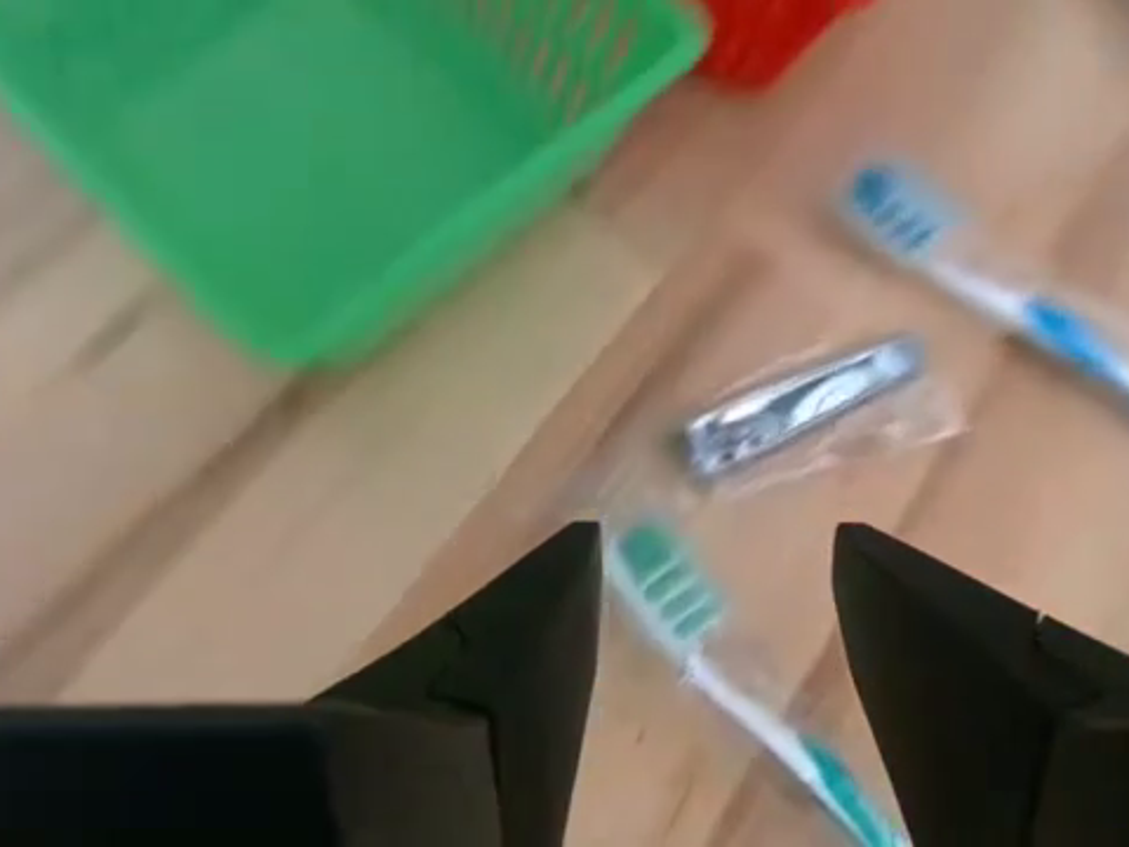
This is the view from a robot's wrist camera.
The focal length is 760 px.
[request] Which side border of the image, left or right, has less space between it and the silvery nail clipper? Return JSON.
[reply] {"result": "right"}
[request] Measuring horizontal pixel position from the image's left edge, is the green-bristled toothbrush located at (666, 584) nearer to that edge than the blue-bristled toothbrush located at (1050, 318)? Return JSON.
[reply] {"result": "yes"}
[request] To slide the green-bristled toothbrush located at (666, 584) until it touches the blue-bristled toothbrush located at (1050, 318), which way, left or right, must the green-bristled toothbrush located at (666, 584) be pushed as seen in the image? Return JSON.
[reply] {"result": "right"}
